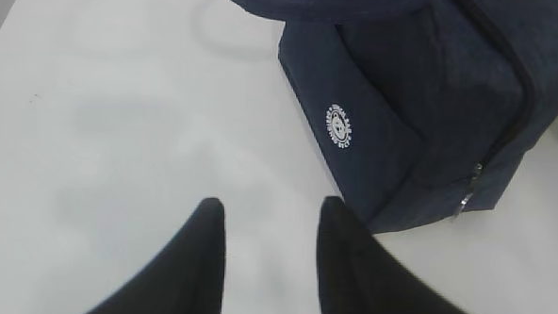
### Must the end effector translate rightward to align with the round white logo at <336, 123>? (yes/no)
yes

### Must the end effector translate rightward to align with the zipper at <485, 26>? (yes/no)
yes

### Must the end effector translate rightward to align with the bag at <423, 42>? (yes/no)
yes

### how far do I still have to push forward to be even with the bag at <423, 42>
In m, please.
approx. 0.158 m

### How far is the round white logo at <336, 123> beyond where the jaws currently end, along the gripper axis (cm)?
approx. 23.0 cm

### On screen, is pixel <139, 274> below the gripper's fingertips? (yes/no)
yes

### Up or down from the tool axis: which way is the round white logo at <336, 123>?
down

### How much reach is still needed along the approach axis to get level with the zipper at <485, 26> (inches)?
approx. 6.7 in

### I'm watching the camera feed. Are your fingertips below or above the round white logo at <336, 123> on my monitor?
below

